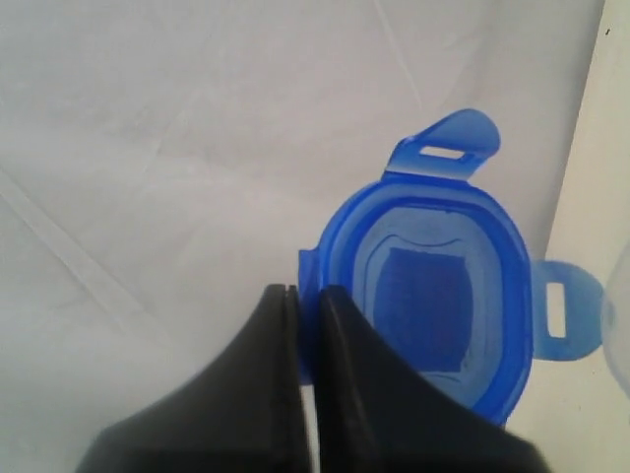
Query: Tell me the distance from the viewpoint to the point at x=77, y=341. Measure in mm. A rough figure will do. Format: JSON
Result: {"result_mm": 501}
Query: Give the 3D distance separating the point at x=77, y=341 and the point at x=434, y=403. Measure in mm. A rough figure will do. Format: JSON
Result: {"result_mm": 513}
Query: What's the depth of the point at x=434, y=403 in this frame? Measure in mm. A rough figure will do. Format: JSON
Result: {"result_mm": 70}
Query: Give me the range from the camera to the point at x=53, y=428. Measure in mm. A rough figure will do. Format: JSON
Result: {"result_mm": 488}
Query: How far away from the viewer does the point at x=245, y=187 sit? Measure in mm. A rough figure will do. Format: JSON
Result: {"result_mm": 530}
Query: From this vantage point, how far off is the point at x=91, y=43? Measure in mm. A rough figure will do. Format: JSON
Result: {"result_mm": 542}
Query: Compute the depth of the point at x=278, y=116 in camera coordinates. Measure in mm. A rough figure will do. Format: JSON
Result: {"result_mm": 541}
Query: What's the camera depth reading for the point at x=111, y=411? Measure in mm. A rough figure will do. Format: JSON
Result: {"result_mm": 494}
